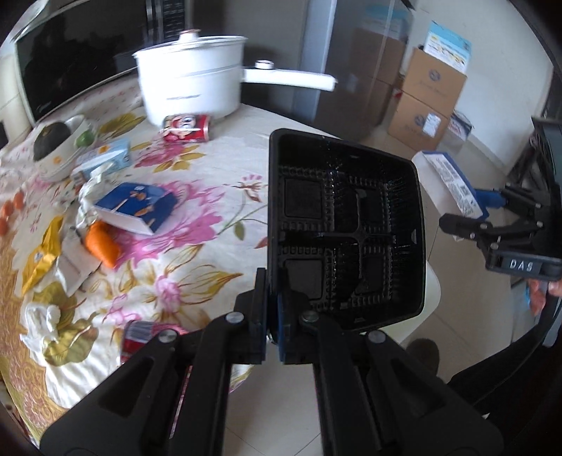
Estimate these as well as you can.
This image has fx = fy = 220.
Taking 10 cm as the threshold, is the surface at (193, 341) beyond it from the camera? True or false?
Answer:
False.
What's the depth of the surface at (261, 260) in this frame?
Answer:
Roughly 21.9 cm.
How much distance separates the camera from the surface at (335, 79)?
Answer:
Roughly 38.7 cm.
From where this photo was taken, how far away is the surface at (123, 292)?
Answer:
Roughly 18.4 cm.
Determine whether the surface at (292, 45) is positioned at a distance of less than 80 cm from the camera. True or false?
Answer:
True.
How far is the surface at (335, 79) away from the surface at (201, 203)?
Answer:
Roughly 38.9 cm.
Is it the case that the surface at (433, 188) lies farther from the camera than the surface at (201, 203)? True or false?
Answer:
False.
